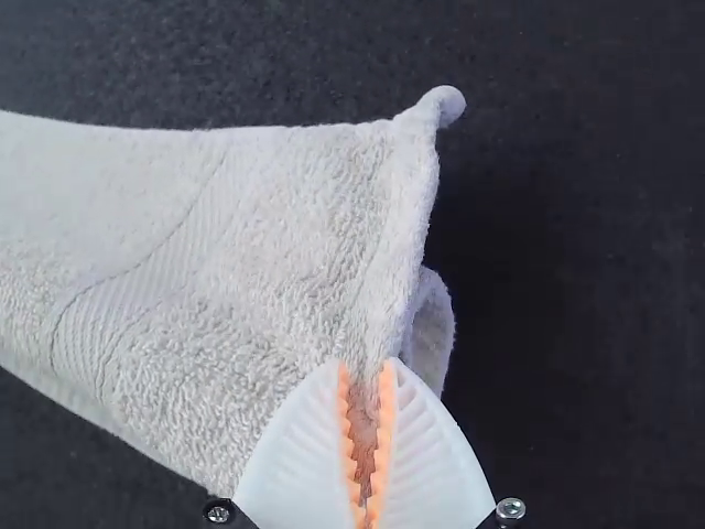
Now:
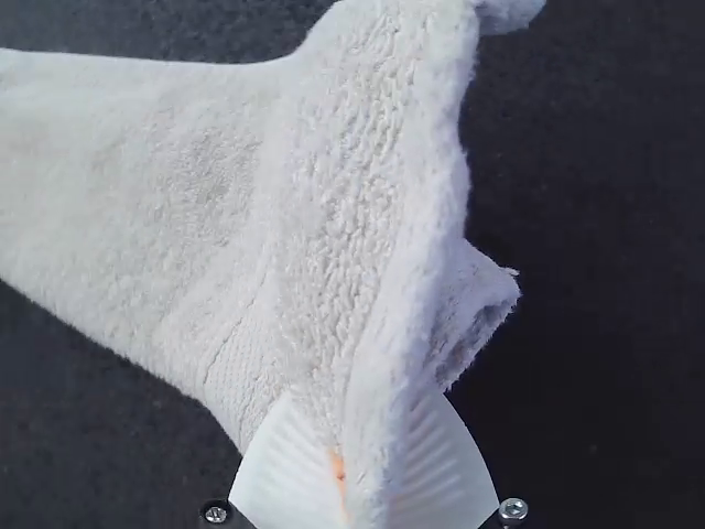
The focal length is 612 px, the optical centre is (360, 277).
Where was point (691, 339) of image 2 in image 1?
[591, 373]
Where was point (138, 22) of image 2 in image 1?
[40, 81]
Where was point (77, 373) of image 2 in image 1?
[15, 430]
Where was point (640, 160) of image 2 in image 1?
[526, 182]
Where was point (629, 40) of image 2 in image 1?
[515, 47]
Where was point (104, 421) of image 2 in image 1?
[41, 474]
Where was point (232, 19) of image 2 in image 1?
[120, 71]
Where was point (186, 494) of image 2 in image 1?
out of view
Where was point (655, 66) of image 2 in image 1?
[545, 73]
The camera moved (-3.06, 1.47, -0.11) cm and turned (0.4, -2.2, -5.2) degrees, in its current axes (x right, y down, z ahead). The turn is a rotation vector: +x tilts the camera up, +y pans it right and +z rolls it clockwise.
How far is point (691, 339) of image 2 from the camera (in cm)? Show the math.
In image 1: (591, 373)
Lens distortion: too large to triangulate
Depth by eye ≈ 15.1 cm
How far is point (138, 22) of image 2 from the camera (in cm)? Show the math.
In image 1: (40, 81)
Lens distortion: too large to triangulate
Depth by eye ≈ 24.6 cm
